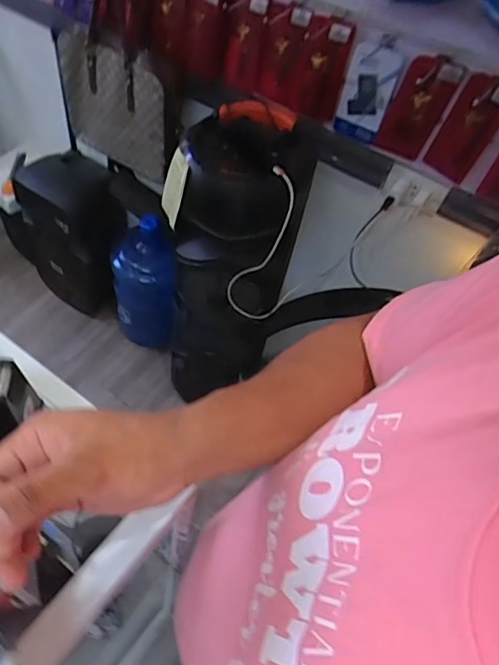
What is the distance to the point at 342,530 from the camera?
0.815 feet

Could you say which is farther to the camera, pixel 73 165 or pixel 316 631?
pixel 73 165

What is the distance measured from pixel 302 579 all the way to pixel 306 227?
42.88 inches

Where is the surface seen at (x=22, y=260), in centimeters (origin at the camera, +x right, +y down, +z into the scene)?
(-88.3, -26.7, 179.8)

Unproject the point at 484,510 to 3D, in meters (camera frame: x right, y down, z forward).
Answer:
(0.088, 0.072, 0.203)

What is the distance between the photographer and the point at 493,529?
197 millimetres

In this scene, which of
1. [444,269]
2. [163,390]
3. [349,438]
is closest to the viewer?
[349,438]

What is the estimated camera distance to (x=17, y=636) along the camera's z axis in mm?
322

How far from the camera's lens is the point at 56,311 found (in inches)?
69.10

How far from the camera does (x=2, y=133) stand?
5.613 feet

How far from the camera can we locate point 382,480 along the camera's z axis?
24.9 centimetres

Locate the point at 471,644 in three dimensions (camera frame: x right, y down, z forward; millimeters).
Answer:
(77, 113, 178)

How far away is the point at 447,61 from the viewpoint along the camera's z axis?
93.8 centimetres

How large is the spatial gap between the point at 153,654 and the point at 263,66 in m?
1.388

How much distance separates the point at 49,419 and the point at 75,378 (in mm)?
1424

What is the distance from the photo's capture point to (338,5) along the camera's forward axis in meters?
0.977

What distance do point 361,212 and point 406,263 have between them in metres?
0.165

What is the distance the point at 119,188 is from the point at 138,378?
61.6 cm

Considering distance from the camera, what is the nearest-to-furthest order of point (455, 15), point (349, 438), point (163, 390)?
point (349, 438), point (455, 15), point (163, 390)

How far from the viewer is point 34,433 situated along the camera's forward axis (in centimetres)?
25.5

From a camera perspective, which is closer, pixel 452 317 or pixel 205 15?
pixel 452 317

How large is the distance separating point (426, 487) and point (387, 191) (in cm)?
98.6

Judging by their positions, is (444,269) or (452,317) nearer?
(452,317)
